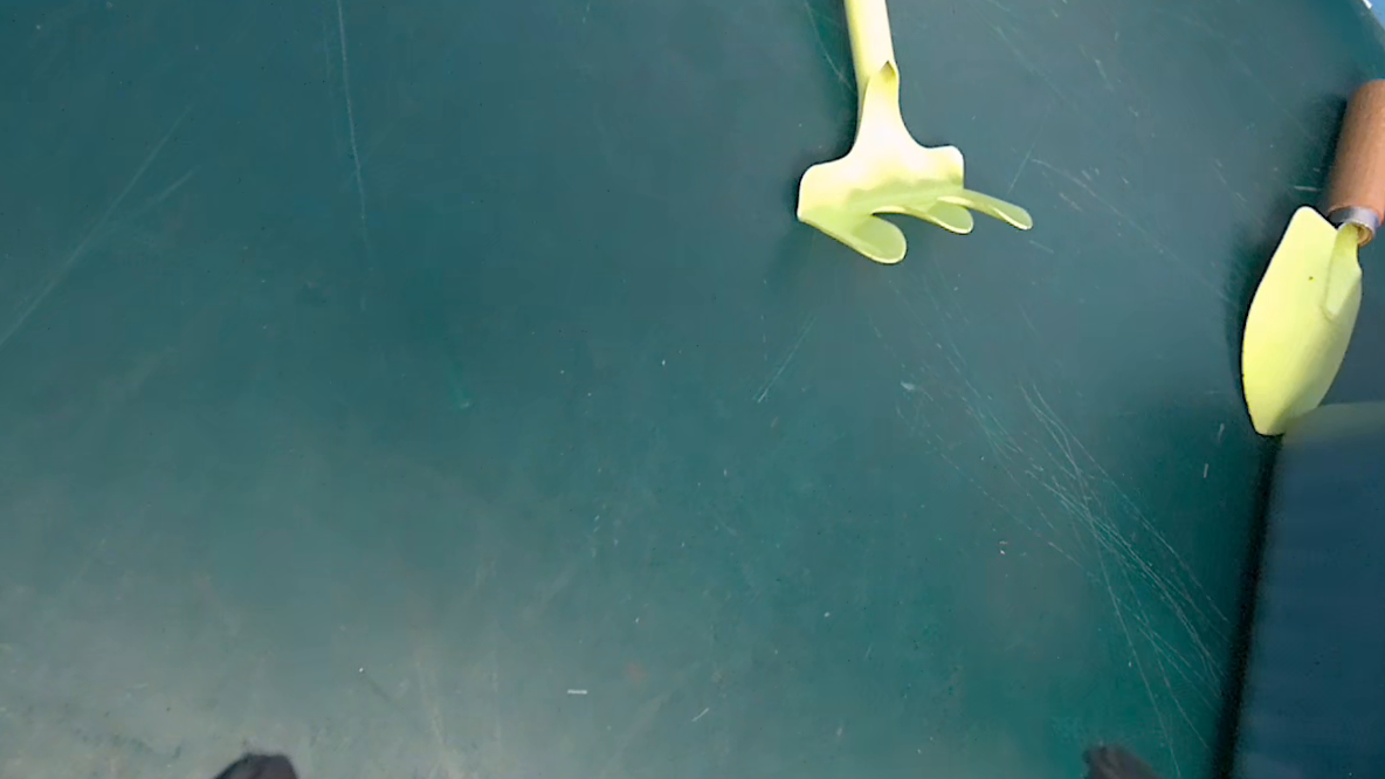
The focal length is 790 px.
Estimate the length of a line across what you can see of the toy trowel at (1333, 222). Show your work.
Real span ≈ 17.9 cm
Edges: (1263, 432), (1381, 80)
Apparent span = √((1381 − 1263)² + (432 − 80)²) = 371 px
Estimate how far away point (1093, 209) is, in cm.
30.7
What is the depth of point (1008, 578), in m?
0.273
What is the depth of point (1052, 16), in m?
0.306
